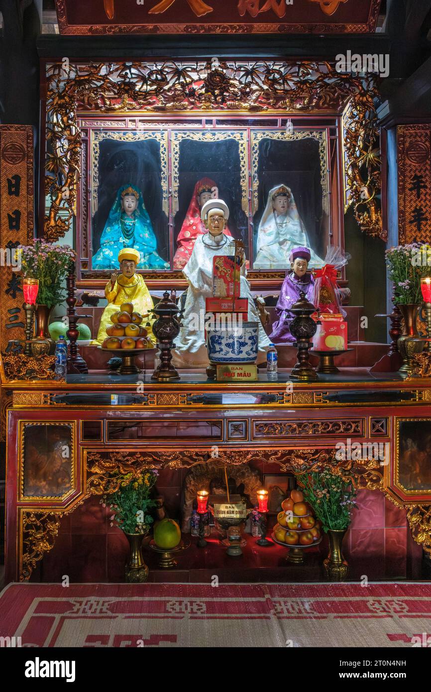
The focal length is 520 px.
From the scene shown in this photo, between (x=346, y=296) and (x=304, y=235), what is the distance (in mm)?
999

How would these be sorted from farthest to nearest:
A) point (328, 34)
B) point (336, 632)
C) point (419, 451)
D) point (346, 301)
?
point (346, 301) → point (328, 34) → point (419, 451) → point (336, 632)

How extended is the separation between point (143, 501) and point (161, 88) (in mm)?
3376

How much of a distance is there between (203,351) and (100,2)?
118 inches

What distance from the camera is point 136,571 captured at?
363 centimetres

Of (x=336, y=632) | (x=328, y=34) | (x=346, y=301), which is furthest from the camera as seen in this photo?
(x=346, y=301)

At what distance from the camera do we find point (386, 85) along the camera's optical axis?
4336 millimetres

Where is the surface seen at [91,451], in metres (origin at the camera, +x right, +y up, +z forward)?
(-0.80, -0.68, 3.33)

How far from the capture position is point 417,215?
4340mm

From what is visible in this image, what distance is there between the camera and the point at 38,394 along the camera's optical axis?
3320 mm

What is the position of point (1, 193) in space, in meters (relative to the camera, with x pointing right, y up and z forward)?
(-1.78, 1.26, 4.28)

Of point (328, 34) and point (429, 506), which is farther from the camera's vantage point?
point (328, 34)

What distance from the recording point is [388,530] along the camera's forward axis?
404cm

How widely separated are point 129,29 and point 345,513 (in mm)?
4225

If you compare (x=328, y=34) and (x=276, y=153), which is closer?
(x=328, y=34)

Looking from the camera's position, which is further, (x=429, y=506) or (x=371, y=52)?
(x=371, y=52)

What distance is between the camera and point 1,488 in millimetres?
4148

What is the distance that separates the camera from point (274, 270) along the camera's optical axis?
600 centimetres

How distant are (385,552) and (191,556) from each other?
4.94ft

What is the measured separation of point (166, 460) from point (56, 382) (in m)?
0.88

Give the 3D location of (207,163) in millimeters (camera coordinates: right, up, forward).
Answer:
(-99, 2197, 6199)

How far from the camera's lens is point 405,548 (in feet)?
13.2

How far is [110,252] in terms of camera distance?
5.95m
